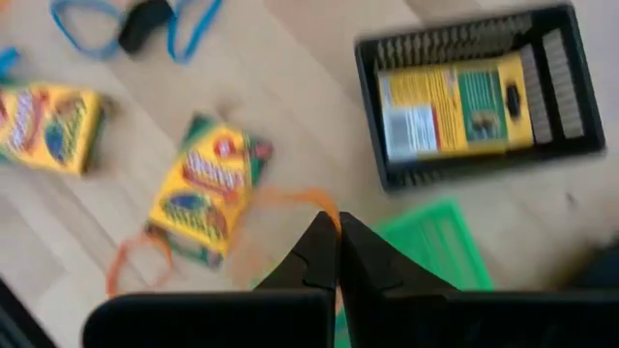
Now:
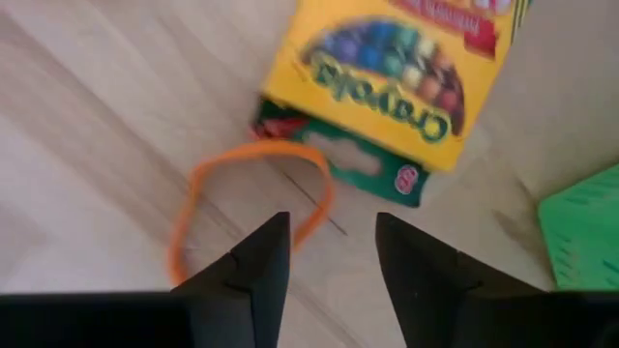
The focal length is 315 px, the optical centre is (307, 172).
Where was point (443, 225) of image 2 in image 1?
[234, 281]
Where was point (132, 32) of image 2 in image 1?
[108, 196]
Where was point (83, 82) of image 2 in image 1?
[89, 213]
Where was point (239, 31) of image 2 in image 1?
[145, 195]
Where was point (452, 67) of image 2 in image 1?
[219, 210]
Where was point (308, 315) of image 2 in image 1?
hidden
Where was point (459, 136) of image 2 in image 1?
[226, 239]
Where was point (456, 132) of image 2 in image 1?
[224, 237]
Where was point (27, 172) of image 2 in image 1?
[65, 246]
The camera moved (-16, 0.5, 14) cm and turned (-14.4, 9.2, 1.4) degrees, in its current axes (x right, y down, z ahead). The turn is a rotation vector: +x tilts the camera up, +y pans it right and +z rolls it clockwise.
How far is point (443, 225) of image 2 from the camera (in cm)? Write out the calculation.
Same point in image 1: (234, 281)
Lens distortion: small
Corrected for the turn = (234, 281) rotated by (14.4, -9.2, -1.4) degrees = (185, 203)
Disparity in x = 185 - 443 = -258 px
Pixels from centre = 185 - 307 = -122 px
Depth = (focal length * move right - pixels from centre * move ahead) / disparity = (315 * (-16) - (-122) * 14) / (-258) = (-5040 - (-1708)) / (-258) = -3332 / (-258) = 12.9 cm
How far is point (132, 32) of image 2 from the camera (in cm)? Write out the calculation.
Same point in image 1: (108, 196)
Lens distortion: small
Corrected for the turn = (108, 196) rotated by (14.4, -9.2, -1.4) degrees = (25, 120)
Disparity in x = 25 - 132 = -107 px
Pixels from centre = 25 - 307 = -282 px
Depth = (focal length * move right - pixels from centre * move ahead) / disparity = (315 * (-16) - (-282) * 14) / (-107) = (-5040 - (-3948)) / (-107) = -1092 / (-107) = 10.2 cm
